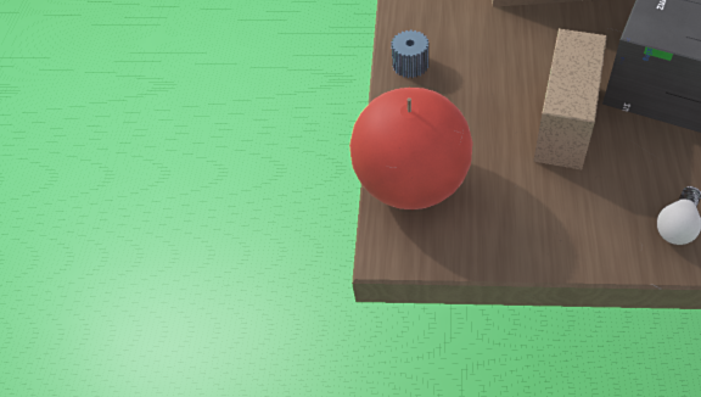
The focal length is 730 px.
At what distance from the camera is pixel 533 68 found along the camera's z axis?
547 millimetres

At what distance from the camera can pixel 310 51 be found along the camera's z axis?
1.689 meters

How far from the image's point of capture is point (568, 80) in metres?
0.469

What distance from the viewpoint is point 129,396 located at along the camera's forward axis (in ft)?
4.121

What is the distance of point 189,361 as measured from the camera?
1.282 meters

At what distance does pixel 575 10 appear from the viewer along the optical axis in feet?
1.900

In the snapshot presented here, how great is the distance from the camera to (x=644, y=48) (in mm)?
465

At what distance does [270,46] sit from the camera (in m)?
1.710

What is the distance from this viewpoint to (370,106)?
455 mm
